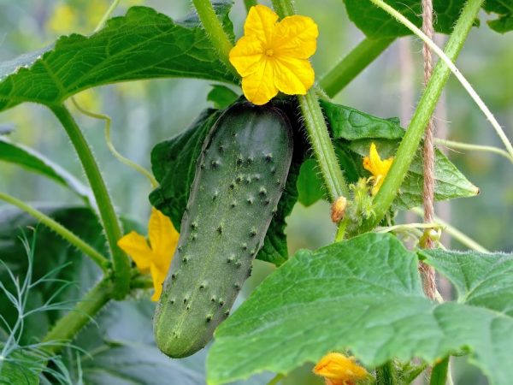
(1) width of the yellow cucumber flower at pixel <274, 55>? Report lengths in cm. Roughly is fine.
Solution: The estimated width of the yellow cucumber flower at pixel <274, 55> is 4 cm.
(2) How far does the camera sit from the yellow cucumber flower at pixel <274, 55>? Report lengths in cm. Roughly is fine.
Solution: The estimated depth of the yellow cucumber flower at pixel <274, 55> from the camera is 49 cm.
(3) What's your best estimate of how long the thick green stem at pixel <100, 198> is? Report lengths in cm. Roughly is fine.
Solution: In the real world, the longest dimension of the thick green stem at pixel <100, 198> is about 10 cm.
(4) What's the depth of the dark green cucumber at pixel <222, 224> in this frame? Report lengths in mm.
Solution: The estimated depth of the dark green cucumber at pixel <222, 224> from the camera is 493 mm.
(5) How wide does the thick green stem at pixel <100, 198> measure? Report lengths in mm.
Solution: The thick green stem at pixel <100, 198> is approximately 7 mm in width.
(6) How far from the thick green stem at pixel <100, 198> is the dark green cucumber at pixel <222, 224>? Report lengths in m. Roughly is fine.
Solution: The thick green stem at pixel <100, 198> lies at a distance from the dark green cucumber at pixel <222, 224> of about 0.12 m.
